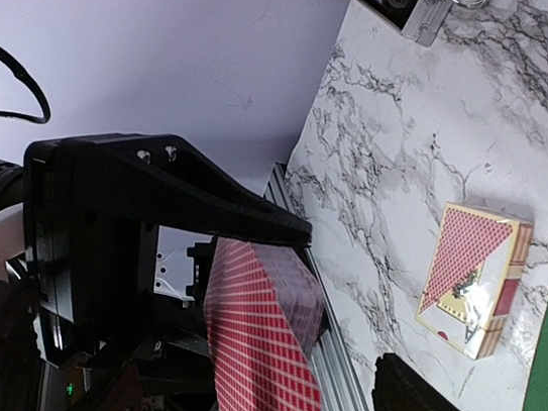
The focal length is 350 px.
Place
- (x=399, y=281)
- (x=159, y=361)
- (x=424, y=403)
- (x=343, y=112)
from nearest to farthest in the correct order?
1. (x=424, y=403)
2. (x=159, y=361)
3. (x=399, y=281)
4. (x=343, y=112)

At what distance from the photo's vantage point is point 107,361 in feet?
0.40

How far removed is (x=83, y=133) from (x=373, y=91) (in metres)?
0.44

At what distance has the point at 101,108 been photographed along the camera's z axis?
1.565 feet

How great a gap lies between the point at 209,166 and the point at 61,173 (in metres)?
0.06

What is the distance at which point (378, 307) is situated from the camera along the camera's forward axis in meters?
0.31

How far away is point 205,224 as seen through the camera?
106 mm

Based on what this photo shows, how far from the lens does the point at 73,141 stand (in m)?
0.10

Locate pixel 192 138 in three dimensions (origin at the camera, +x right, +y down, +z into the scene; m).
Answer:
(-0.134, -0.110, 0.555)

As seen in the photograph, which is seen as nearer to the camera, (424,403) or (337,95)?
(424,403)

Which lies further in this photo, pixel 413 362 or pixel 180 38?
pixel 180 38

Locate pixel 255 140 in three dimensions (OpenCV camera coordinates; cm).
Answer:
(-3.0, -11.0, 58.4)

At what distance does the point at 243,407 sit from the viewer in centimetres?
9.4

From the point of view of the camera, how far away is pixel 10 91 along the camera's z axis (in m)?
0.41

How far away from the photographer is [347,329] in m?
0.35

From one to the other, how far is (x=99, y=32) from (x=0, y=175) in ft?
1.21

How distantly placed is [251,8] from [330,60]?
13.3cm

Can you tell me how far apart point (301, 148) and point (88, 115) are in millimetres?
338

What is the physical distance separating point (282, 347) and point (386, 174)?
27.6 cm

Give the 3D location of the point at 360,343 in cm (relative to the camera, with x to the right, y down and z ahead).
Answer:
(8.9, 13.9, 32.6)

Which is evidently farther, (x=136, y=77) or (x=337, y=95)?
(x=136, y=77)

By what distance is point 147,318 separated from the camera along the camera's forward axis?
159mm

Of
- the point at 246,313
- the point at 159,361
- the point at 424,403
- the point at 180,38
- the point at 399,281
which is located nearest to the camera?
the point at 424,403
